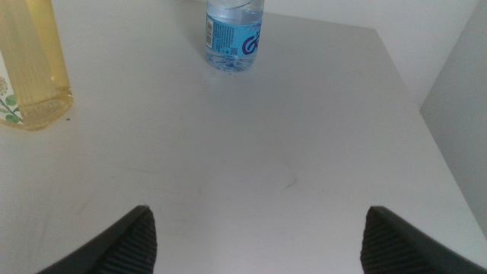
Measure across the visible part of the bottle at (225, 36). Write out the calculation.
Actual size ≈ 6.1 cm
Edges: (206, 36), (259, 36)
Size in the image = 259 − 206 = 53 px
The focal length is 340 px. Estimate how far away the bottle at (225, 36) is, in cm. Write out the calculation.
Depth = focal length × actual size ÷ size in the image = 340 × 6.1 ÷ 53 = 39.1 cm
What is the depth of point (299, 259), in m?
0.24
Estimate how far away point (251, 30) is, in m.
0.39
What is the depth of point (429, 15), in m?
0.58
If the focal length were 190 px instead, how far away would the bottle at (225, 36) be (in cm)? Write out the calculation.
Depth = focal length × actual size ÷ size in the image = 190 × 6.1 ÷ 53 = 21.9 cm
